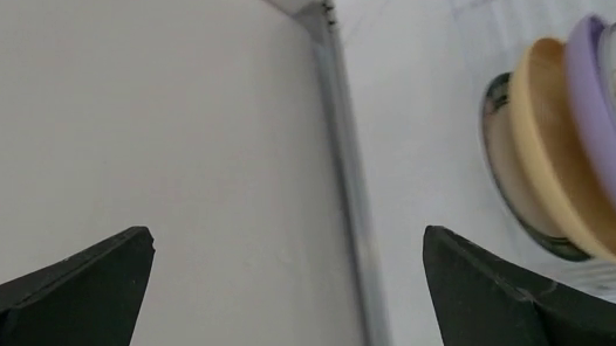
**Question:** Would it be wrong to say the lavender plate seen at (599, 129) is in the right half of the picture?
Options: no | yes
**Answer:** no

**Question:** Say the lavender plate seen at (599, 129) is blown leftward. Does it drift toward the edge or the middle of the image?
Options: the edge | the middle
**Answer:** the middle

